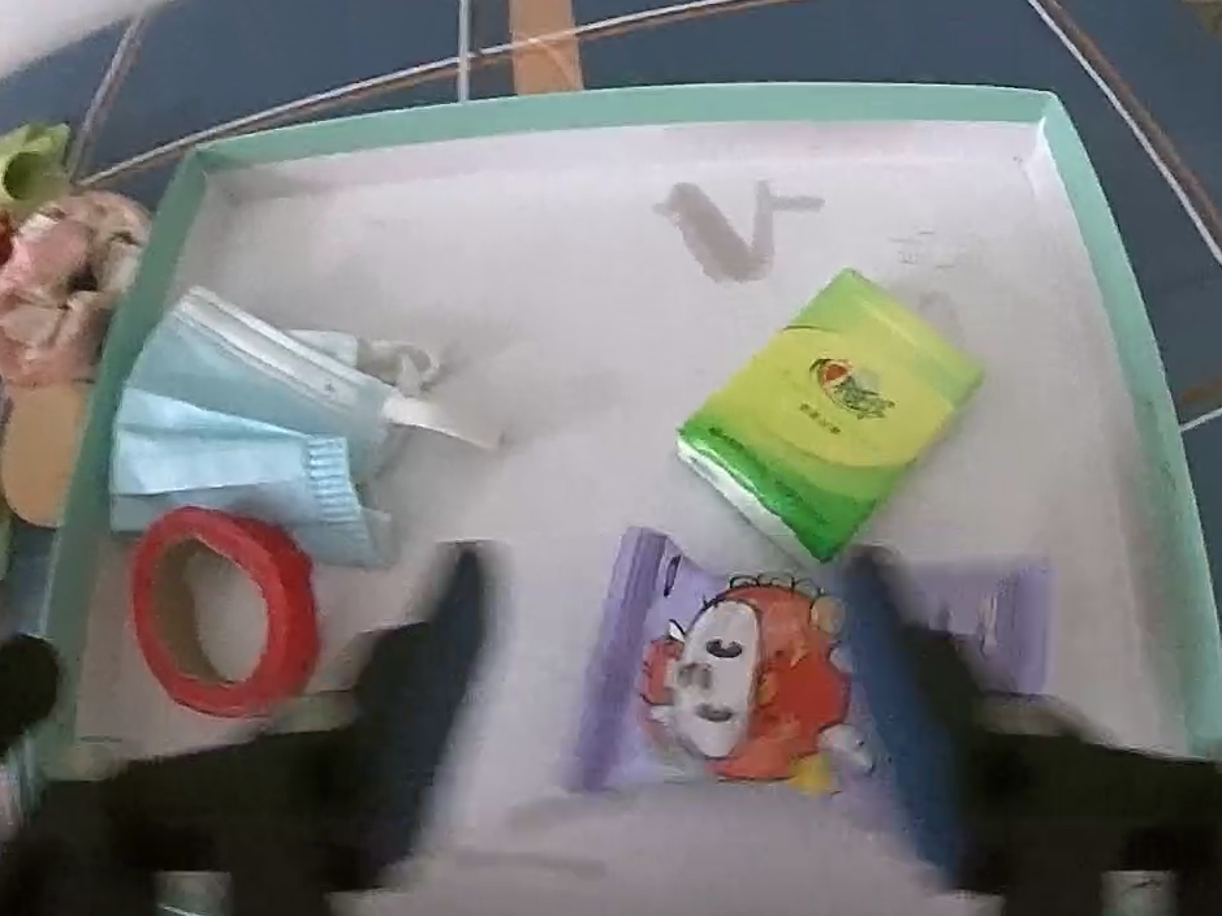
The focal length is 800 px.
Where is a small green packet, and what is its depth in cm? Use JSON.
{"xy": [827, 417], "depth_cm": 18.0}
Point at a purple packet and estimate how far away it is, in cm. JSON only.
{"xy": [711, 674], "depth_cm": 15.1}
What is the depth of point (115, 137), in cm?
30.0
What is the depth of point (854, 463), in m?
0.174
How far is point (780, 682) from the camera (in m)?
0.150
